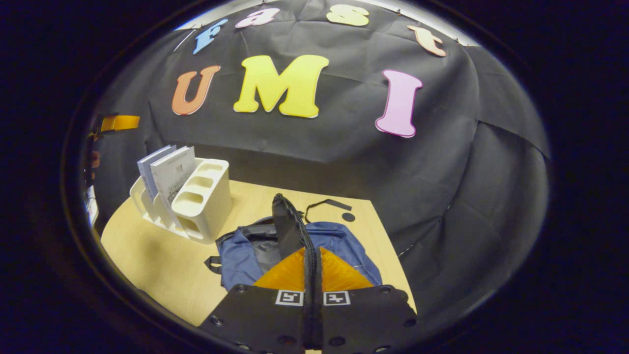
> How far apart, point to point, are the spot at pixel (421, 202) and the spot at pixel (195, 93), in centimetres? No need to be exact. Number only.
124
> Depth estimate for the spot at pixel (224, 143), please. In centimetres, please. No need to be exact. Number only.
62
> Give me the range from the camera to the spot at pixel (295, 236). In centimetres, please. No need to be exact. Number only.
16
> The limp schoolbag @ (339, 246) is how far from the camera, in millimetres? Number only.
434
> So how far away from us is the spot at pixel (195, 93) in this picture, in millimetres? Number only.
460
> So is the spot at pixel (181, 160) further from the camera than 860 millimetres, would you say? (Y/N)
N
